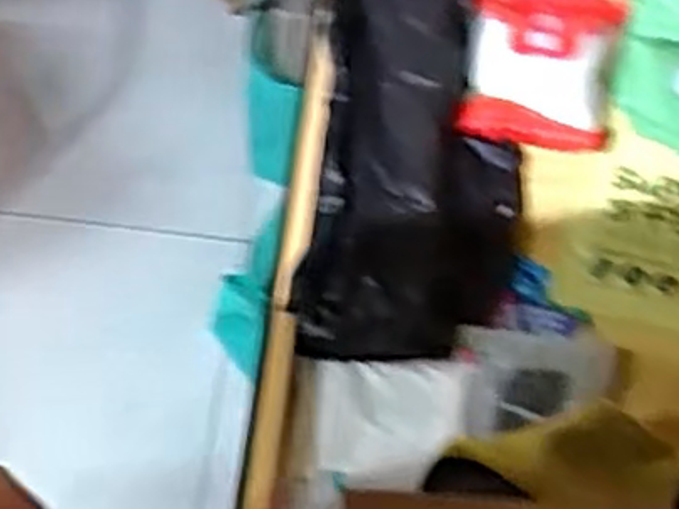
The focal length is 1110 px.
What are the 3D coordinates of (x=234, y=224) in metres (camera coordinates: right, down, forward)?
(-0.154, -0.044, 1.622)

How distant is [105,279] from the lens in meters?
1.585

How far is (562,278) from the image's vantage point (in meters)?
0.890

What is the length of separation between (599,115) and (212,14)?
1.022m

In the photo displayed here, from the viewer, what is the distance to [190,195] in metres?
1.653

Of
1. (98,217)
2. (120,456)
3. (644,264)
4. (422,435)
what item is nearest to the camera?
(422,435)

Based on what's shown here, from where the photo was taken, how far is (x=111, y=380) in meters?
1.510

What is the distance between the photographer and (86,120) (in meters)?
1.731

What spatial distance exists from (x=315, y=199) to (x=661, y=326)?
0.286m

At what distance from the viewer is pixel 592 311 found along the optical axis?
875 millimetres

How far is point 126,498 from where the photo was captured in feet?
4.690

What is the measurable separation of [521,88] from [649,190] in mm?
140

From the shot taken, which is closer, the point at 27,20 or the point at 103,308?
the point at 103,308

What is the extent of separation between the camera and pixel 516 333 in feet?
2.803

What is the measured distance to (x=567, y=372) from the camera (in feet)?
2.730

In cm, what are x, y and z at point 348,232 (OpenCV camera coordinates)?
(0.7, -1.7, 85.6)

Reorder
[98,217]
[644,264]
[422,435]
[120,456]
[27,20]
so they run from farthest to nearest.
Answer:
[27,20], [98,217], [120,456], [644,264], [422,435]

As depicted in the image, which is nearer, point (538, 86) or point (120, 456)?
point (538, 86)

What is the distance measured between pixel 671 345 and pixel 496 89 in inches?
10.52

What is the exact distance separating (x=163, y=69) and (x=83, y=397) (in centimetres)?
55.7

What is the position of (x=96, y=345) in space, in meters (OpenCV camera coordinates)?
(-0.336, 0.126, 1.537)

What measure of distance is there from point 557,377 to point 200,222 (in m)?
0.891

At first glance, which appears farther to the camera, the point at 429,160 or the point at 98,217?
the point at 98,217
